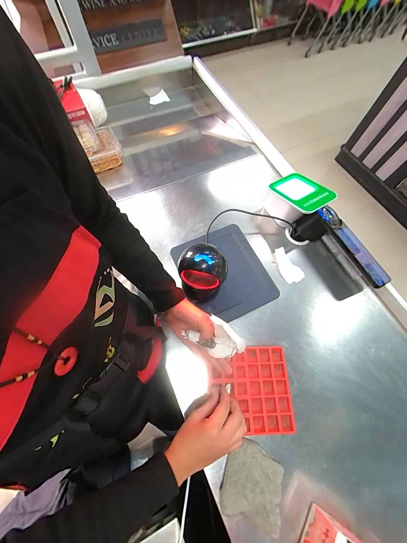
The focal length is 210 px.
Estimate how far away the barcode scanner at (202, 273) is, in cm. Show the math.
Opposite edges: (202, 243), (202, 303)
Real size: about 12.6 cm
Size in the image = 303 - 243 = 60 px
Distance from the camera = focal length * real size / size in the image = 210 * 12.6 / 60 = 44.1 cm
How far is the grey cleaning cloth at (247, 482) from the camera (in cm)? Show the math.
Opposite edges: (245, 438), (275, 538)
Real size: about 17.9 cm
Size in the image = sqrt((275 - 245)^2 + (538 - 438)^2) = 104 px
Distance from the camera = focal length * real size / size in the image = 210 * 17.9 / 104 = 36.1 cm
